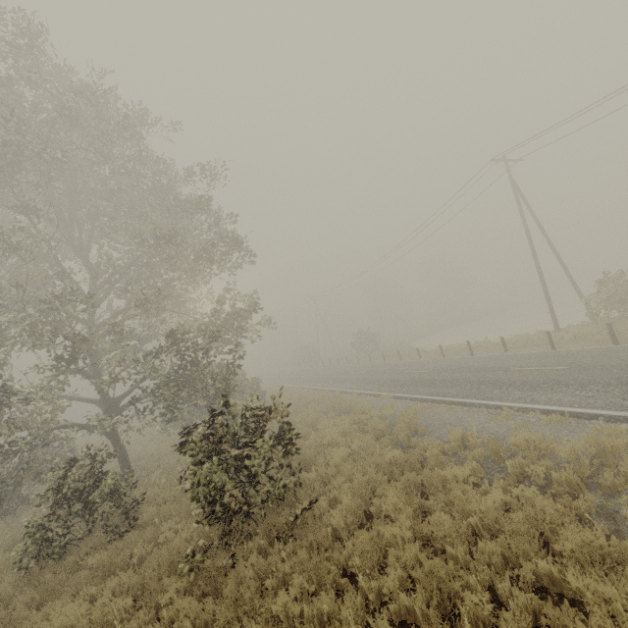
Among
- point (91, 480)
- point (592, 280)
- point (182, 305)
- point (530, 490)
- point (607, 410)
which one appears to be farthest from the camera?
point (592, 280)

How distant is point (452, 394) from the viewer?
12695mm

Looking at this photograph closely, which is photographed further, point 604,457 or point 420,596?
point 604,457

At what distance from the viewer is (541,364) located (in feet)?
42.9

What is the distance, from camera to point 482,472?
6934 mm

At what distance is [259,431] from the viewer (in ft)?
24.5

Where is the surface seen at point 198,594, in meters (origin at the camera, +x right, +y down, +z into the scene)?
(-2.02, 4.92, 5.51)

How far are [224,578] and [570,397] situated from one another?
391 inches

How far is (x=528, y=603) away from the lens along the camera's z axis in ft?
12.4

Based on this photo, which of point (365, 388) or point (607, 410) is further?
point (365, 388)

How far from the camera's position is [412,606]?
4.22 meters

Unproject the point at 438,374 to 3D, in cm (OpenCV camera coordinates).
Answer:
(665, 323, 1683)

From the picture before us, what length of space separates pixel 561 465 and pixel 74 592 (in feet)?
33.8

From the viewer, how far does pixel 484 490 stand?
635cm

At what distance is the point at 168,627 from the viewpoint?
16.6ft

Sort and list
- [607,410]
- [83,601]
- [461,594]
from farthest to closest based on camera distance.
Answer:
[607,410] > [83,601] > [461,594]

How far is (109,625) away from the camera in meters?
5.34

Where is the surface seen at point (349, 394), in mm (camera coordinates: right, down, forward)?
(2178, 4923, 19094)

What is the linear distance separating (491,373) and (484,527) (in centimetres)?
986

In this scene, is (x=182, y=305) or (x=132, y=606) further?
(x=182, y=305)

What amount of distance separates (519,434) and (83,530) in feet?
36.2
